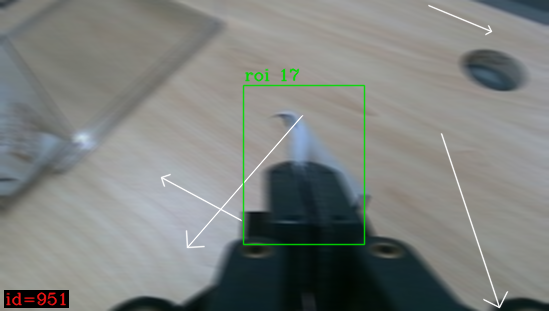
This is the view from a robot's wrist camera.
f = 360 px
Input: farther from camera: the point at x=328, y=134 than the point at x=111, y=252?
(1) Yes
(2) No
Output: (1) Yes
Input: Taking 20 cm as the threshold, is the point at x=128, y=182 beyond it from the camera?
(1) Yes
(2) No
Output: (1) Yes
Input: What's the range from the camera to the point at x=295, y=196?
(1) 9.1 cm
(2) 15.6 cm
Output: (1) 9.1 cm
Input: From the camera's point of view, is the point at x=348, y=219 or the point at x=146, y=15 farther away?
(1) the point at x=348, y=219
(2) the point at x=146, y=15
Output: (2) the point at x=146, y=15
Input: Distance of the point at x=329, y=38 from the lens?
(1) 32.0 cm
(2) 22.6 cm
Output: (1) 32.0 cm
